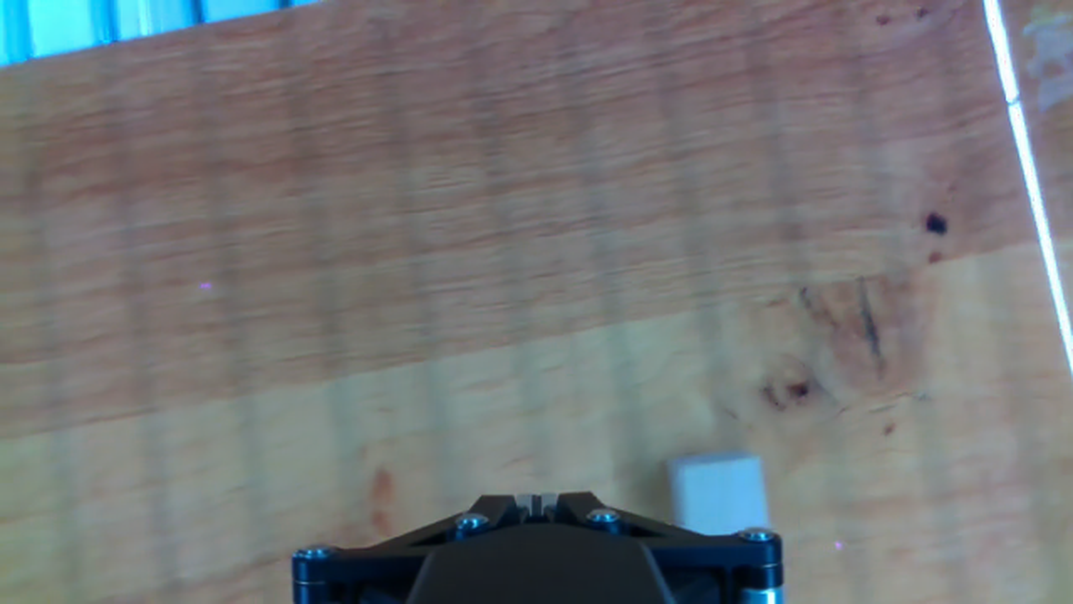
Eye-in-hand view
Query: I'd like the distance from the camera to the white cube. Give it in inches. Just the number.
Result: 11.1
